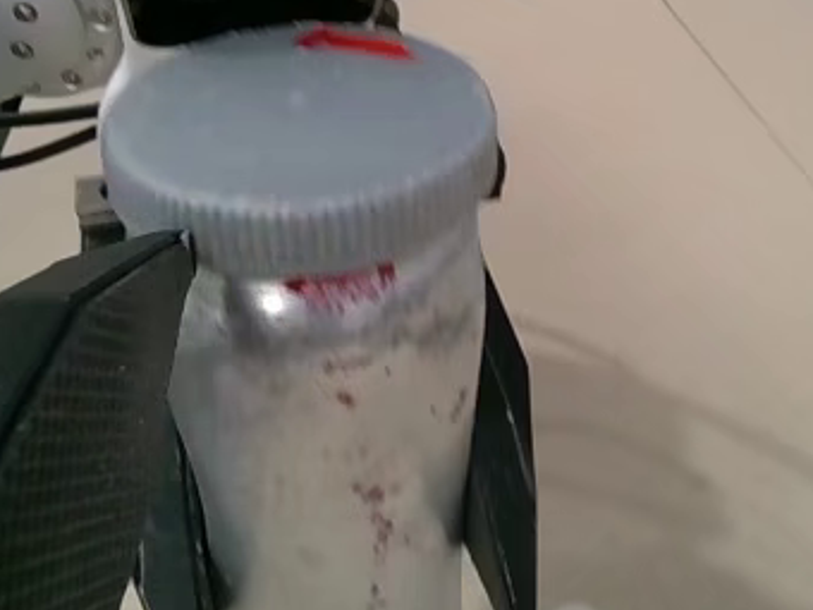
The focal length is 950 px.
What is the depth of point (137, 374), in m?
0.08
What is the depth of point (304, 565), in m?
0.13
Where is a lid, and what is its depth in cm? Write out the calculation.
Pixel: (314, 149)
Edge pixels: (104, 160), (496, 140)
Span in pixels = √((496 − 104)² + (160 − 140)²) = 393 px
Physical span ≈ 4.6 cm
Depth = focal length × physical span / span in pixels = 950 × 4.6 / 393 = 11.1 cm
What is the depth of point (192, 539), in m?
0.13
